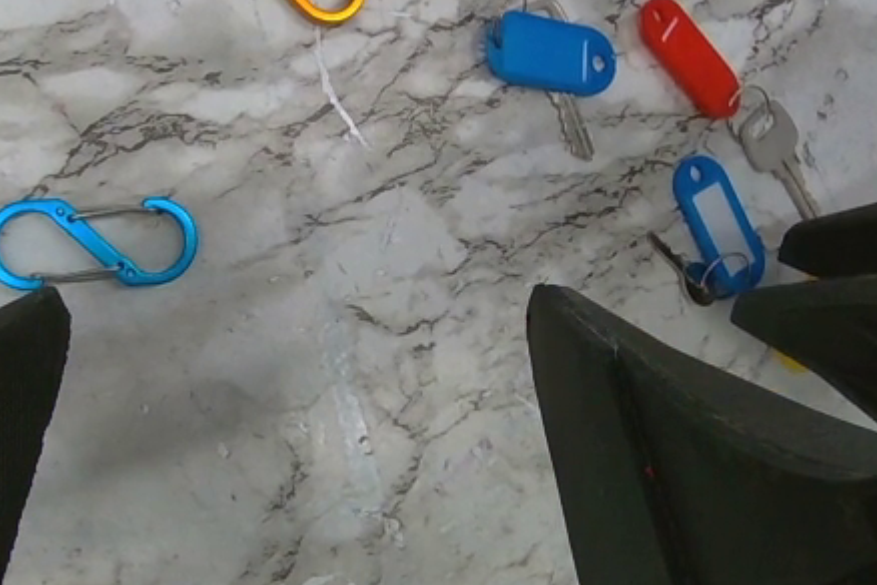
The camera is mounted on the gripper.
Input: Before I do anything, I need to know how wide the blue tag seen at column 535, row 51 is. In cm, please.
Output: 2.2 cm
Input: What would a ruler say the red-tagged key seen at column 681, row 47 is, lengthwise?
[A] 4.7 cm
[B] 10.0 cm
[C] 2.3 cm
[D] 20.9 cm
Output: A
